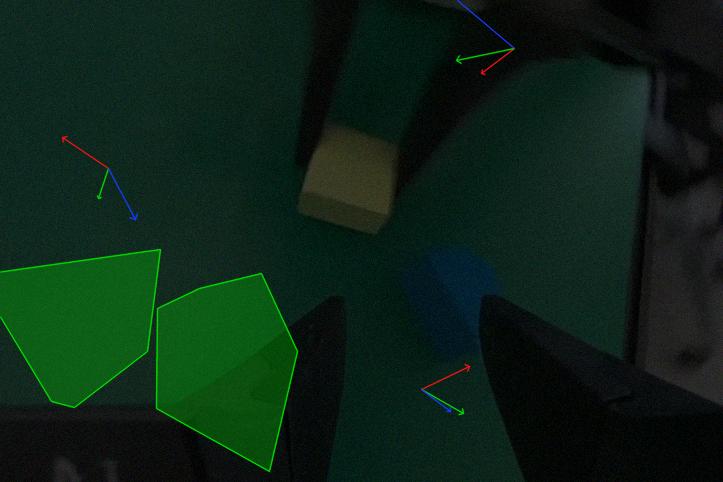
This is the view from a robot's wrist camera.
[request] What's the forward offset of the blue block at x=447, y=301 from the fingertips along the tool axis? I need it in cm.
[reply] 3.8 centimeters
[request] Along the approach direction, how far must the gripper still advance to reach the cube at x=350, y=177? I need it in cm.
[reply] 5.4 centimeters
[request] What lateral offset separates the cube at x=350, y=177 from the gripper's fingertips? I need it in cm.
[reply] Left: 1.7 centimeters
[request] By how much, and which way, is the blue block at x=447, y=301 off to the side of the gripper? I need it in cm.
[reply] Right: 1.7 centimeters
